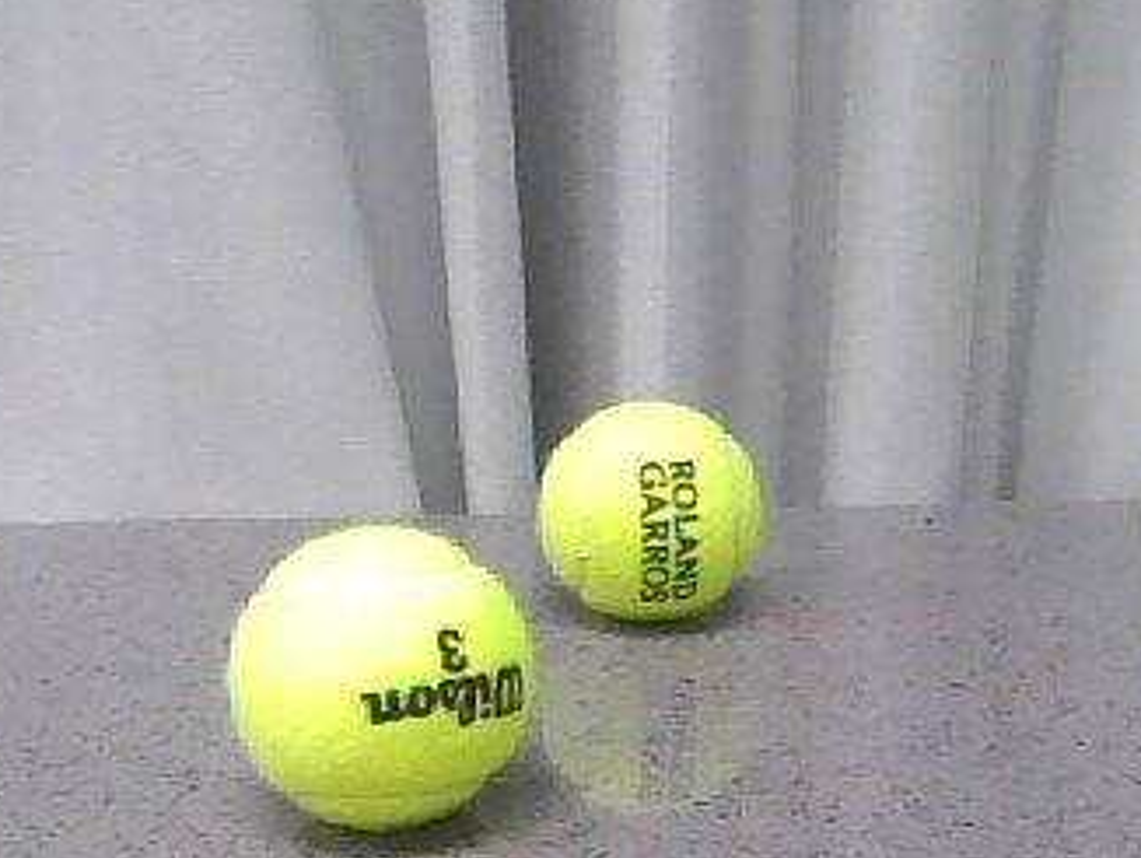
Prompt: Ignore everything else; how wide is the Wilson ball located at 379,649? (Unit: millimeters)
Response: Somewhere near 66 mm.

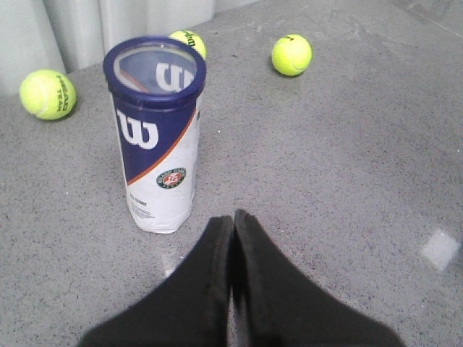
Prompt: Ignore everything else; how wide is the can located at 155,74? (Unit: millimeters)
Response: Somewhere near 68 mm.

